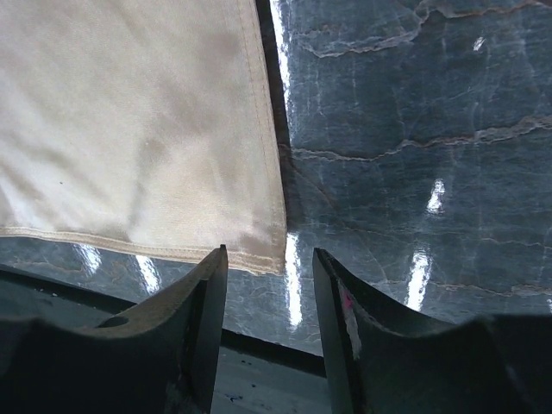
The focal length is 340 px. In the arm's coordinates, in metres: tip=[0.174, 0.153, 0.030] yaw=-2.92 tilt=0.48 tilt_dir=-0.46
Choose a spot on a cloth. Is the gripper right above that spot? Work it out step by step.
Cloth: at (139, 150)
Spot straight below the gripper: (285, 230)
Gap right in the image ≈ -0.078 m
Gap up in the image ≈ 0.031 m
Image right, in the arm's axes = (cos(yaw), sin(yaw)) = (cos(-2.92), sin(-2.92)) = (-0.976, -0.220)
Image up, in the arm's axes = (-sin(yaw), cos(yaw)) = (0.220, -0.976)
Move = gap right × image right + gap up × image up = -0.078 × (-0.976, -0.220) + 0.031 × (0.220, -0.976) = (0.083, -0.013) m
Target = tip + move = (0.174, 0.153) + (0.083, -0.013) = (0.257, 0.140) m
Length of the move = √(0.083² + (-0.013)²) = 0.084 m
Lined up (within 0.02 m)? 0.084 ≥ 0.02, so no
